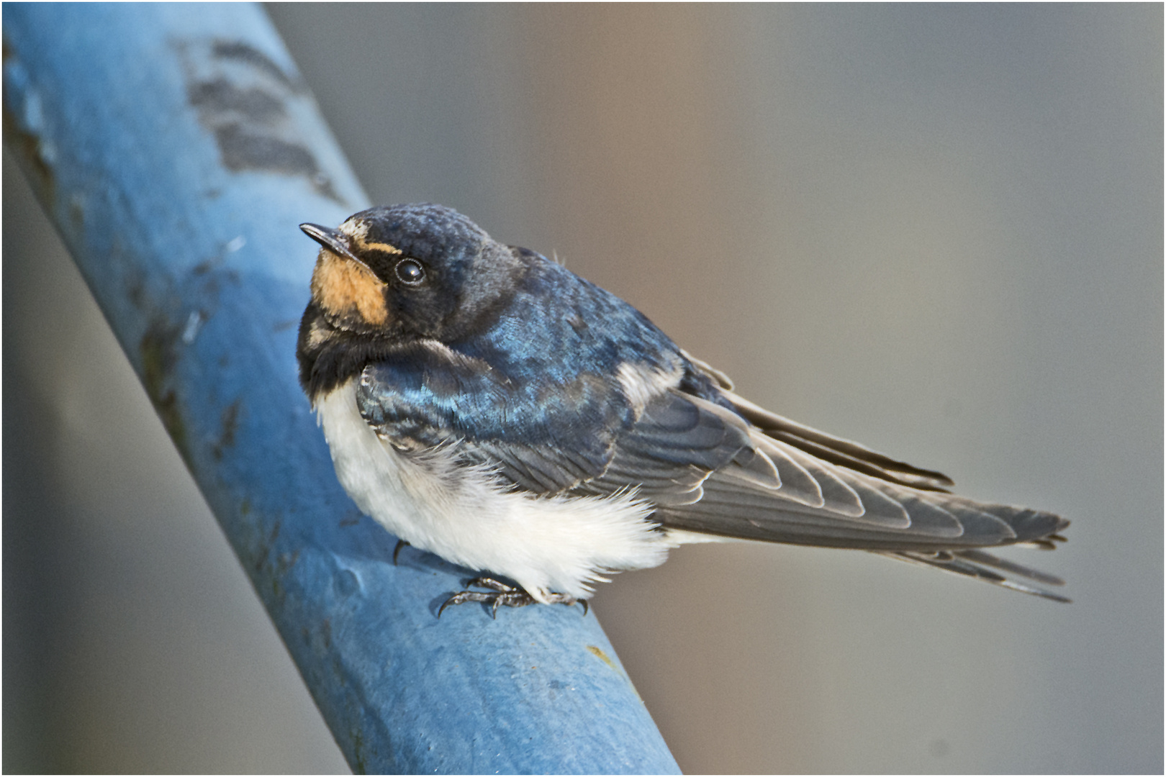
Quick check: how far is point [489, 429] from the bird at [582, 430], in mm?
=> 16 mm
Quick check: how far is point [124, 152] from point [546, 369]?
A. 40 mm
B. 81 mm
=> B.
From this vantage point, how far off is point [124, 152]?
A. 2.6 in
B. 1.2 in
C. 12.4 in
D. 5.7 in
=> C.
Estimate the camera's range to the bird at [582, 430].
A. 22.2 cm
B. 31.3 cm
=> B.
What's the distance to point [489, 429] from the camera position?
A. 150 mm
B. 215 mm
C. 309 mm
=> C.
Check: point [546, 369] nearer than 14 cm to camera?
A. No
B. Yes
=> A.
